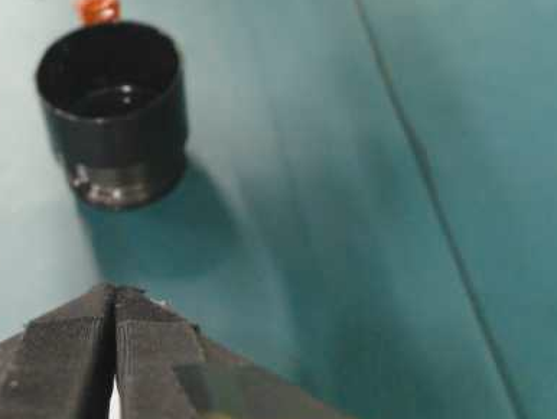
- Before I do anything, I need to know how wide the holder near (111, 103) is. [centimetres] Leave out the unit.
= 6.4
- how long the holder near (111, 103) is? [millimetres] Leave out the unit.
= 93
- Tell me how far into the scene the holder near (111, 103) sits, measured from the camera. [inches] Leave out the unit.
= 19.0
